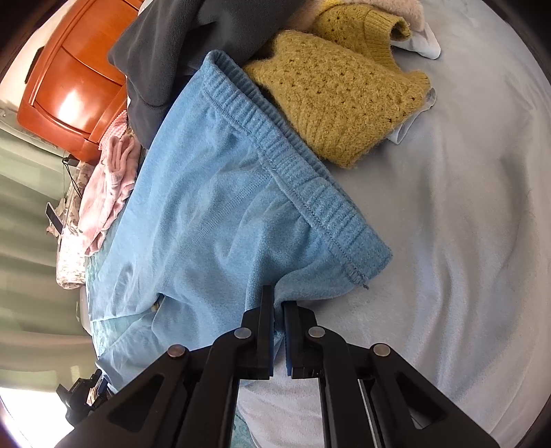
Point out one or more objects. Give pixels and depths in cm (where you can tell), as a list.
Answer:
- dark grey garment (178, 45)
- mustard knit sweater (339, 103): 10.9 cm
- blue fleece pants (206, 206)

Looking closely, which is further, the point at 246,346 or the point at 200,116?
the point at 200,116

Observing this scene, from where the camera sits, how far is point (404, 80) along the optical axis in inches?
3.64

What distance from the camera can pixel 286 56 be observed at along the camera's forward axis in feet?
0.357

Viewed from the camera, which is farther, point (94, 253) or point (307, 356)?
point (94, 253)

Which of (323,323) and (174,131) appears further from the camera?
(174,131)

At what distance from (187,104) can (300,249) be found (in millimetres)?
159

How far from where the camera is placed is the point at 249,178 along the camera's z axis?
137 millimetres

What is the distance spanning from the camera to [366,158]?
5.37 inches

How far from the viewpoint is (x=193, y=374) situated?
62 millimetres

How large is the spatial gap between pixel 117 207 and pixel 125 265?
0.572 ft

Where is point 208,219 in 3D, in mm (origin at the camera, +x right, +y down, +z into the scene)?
(-50, -13, 153)

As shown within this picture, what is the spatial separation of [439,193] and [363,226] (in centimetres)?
6.5

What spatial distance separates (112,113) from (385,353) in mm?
1002

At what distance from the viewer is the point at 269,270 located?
0.117 metres

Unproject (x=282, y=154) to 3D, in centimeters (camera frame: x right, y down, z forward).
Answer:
(0.4, -4.8, 11.7)

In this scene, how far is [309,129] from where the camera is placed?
123 mm

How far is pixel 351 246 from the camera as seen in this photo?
0.334 feet
